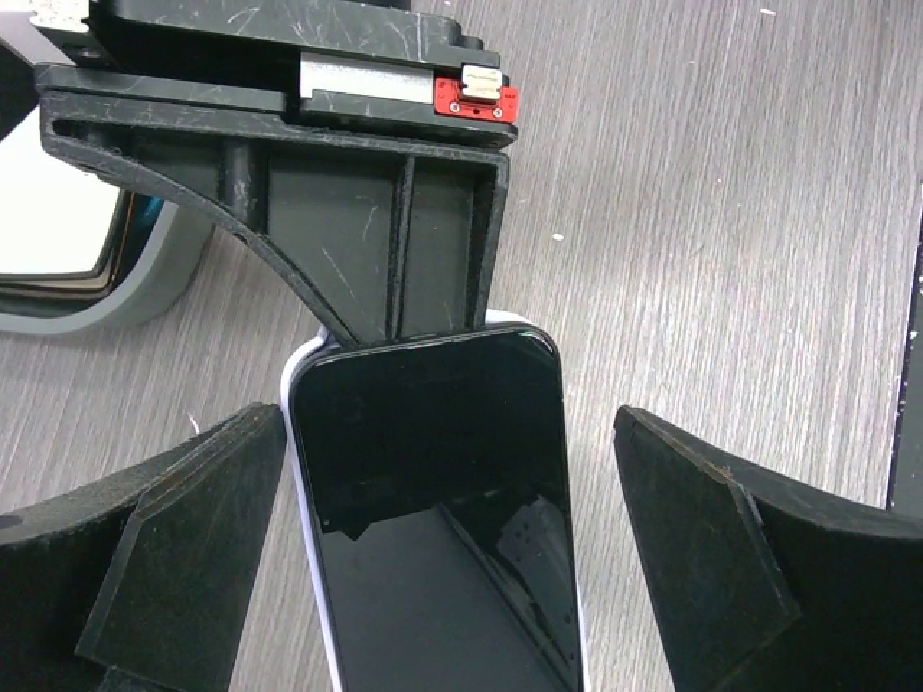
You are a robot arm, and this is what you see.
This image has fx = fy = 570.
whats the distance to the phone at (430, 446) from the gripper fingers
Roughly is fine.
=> 1 centimetre
